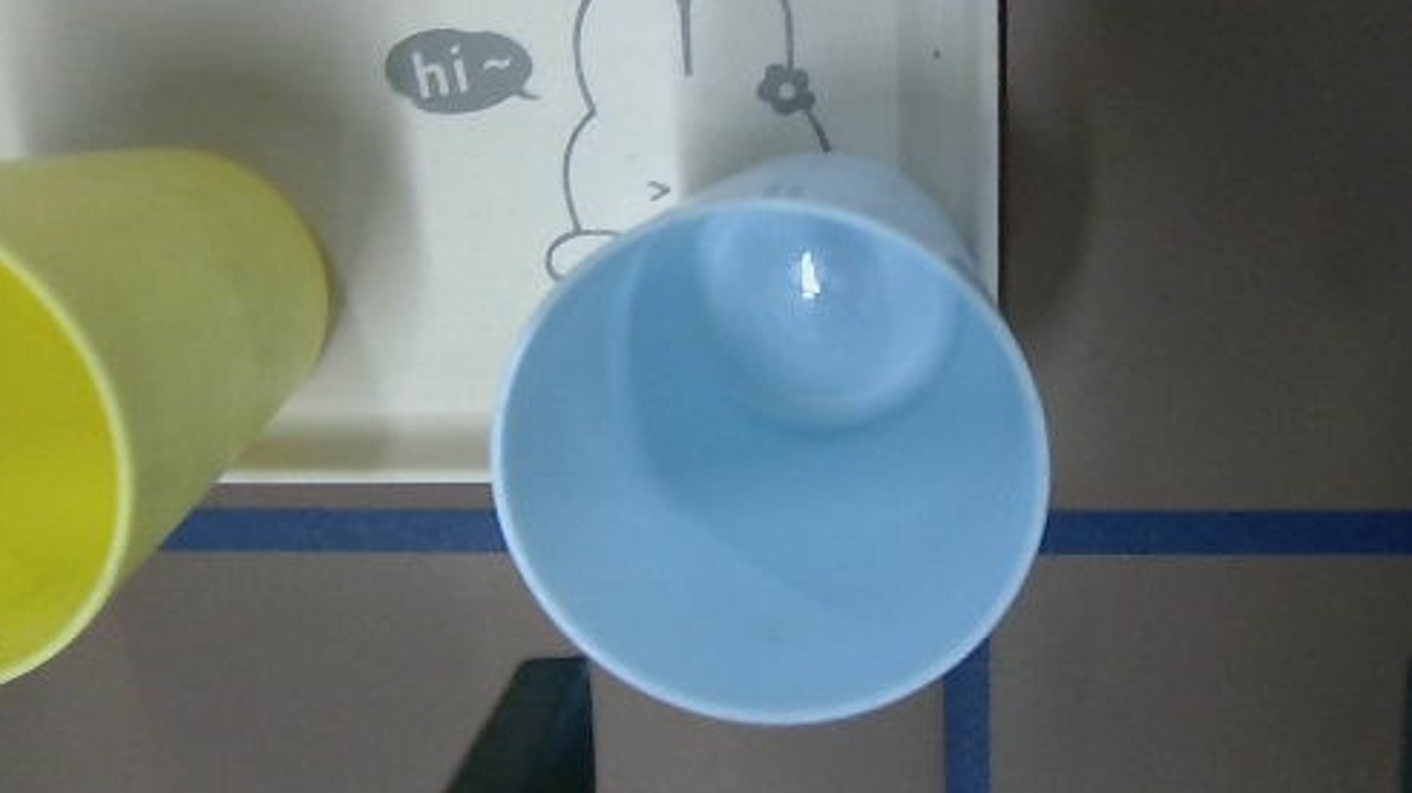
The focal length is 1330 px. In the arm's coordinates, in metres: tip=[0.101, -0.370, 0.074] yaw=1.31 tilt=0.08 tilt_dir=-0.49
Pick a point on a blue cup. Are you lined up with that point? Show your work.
Blue cup: pixel (769, 438)
Spot straight below the gripper: (1001, 587)
Offset right in the picture ≈ -0.041 m
Offset up in the picture ≈ -0.004 m
Picture right, in the arm's axes = (cos(yaw), sin(yaw)) = (cos(1.31), sin(1.31)) = (0.258, 0.966)
Picture up, in the arm's axes = (-sin(yaw), cos(yaw)) = (-0.966, 0.258)
Move = offset right × picture right + offset up × picture up = -0.041 × (0.258, 0.966) + (-0.004) × (-0.966, 0.258) = (-0.007, -0.041) m
New position = tip + move = (0.101, -0.370) + (-0.007, -0.041) = (0.094, -0.411) m
Length of the move = √((-0.007)² + (-0.041)²) = 0.042 m
Lined up (within 0.02 m)? 0.042 ≥ 0.02, so no
